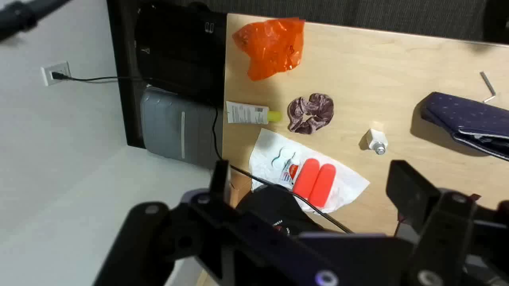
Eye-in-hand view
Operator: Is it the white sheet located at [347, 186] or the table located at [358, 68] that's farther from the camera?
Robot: Looks like the white sheet.
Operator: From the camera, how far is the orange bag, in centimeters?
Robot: The camera is 56.4 centimetres from the orange bag.
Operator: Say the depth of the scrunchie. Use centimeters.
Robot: The camera is 59.7 centimetres from the scrunchie.
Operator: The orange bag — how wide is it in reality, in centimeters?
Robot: 11.9 centimetres wide.
